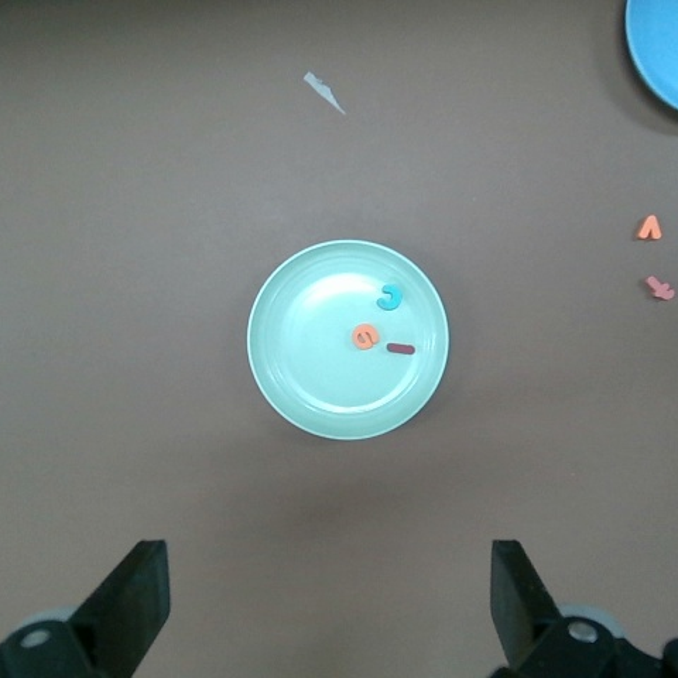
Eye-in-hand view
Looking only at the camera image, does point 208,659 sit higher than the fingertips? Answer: no
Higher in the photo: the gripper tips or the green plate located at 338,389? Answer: the green plate located at 338,389
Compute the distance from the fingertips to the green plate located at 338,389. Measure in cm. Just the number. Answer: 39.5
